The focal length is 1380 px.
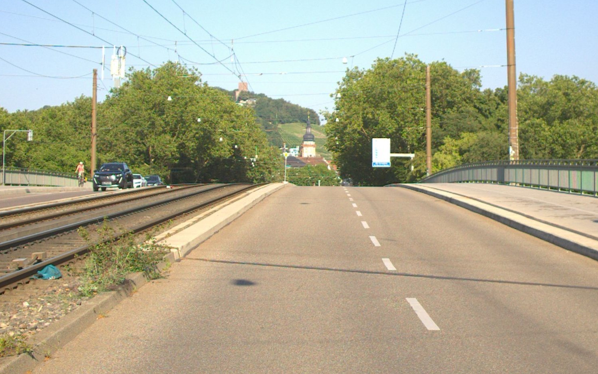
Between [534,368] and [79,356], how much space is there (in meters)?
3.59

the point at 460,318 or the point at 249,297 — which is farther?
the point at 249,297

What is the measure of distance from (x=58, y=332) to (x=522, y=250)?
13.7 metres

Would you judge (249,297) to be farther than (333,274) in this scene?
No

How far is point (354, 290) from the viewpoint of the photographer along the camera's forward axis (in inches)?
659

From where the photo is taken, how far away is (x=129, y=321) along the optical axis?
13356 mm

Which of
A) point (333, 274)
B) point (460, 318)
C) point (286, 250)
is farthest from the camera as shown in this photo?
point (286, 250)

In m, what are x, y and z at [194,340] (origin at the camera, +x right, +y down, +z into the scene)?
(-0.91, 1.33, 12.01)

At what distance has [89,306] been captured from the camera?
45.7ft

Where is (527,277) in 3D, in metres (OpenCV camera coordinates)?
(3.09, 1.21, 18.53)

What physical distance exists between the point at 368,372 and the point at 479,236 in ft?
56.7

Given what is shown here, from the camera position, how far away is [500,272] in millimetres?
19395

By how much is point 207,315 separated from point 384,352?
307 centimetres

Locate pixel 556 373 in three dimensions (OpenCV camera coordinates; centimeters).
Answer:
(195, 140, 1037)

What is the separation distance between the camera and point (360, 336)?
12.5 m

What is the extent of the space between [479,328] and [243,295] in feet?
12.3

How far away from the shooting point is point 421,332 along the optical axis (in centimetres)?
1272

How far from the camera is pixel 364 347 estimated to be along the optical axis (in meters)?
11.7

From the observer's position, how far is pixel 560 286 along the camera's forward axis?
17.4m

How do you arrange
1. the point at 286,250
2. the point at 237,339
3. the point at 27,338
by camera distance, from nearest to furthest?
the point at 27,338 < the point at 237,339 < the point at 286,250

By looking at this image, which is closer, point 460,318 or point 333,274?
point 460,318

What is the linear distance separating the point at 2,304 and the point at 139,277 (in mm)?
1792

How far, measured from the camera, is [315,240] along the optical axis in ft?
86.6
